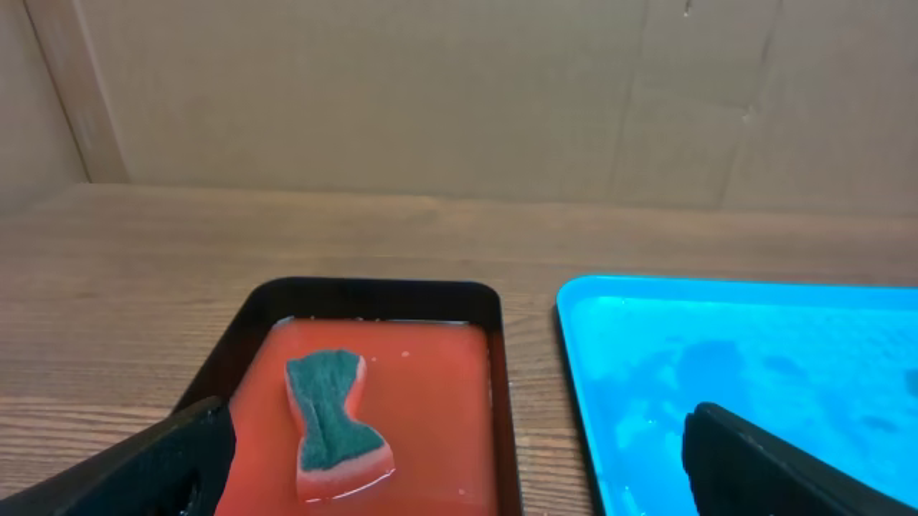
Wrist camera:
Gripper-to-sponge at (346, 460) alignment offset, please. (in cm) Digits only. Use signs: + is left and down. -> 5.8, 12.7
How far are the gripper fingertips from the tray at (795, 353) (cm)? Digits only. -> 37.2
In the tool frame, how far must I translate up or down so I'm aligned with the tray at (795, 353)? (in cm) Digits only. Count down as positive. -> 15.1
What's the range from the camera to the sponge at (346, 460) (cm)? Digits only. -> 24.0
